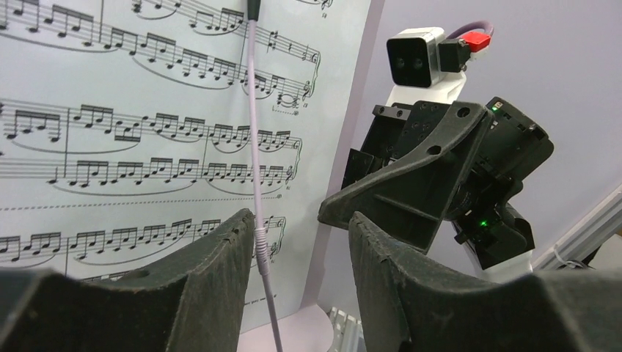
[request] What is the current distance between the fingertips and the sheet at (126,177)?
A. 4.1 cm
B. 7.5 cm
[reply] B.
